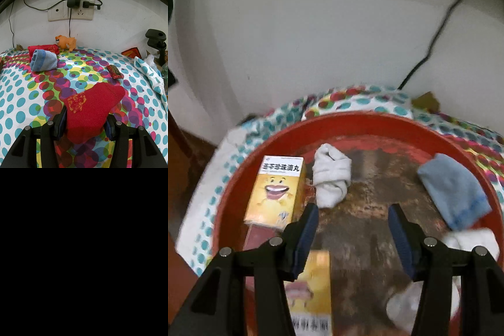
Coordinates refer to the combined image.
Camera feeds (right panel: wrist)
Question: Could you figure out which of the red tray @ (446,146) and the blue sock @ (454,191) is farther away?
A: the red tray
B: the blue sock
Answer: A: the red tray

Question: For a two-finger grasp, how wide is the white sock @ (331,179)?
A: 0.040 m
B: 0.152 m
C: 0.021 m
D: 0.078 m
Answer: A: 0.040 m

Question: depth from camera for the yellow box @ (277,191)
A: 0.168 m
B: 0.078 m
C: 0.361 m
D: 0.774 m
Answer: A: 0.168 m

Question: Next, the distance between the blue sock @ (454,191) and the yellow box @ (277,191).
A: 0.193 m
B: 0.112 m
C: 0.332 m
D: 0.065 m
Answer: A: 0.193 m

